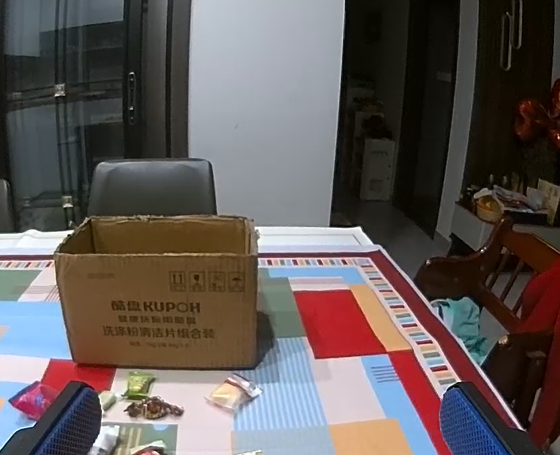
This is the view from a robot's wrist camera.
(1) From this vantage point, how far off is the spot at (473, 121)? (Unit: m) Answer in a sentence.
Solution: The distance from the camera to the spot at (473, 121) is 2.43 m.
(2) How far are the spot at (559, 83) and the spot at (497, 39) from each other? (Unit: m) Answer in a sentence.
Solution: The real-world distance between the spot at (559, 83) and the spot at (497, 39) is approximately 0.59 m.
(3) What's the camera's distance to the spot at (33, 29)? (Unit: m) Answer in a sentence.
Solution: From the lens, the spot at (33, 29) is about 1.42 m away.
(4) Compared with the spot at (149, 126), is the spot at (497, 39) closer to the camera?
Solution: no
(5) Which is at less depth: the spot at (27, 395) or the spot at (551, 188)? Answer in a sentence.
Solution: For the spot at (27, 395) versus the spot at (551, 188), closer to the camera is the spot at (27, 395).
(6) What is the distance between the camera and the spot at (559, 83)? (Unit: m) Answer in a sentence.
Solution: The depth of the spot at (559, 83) is 2.30 m.
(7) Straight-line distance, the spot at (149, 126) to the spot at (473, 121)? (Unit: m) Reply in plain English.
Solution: Straight-line distance, the spot at (149, 126) to the spot at (473, 121): 1.99 m.
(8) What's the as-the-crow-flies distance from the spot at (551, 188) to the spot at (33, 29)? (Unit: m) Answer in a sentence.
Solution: A string stretched from the spot at (551, 188) to the spot at (33, 29) would measure 3.11 m.
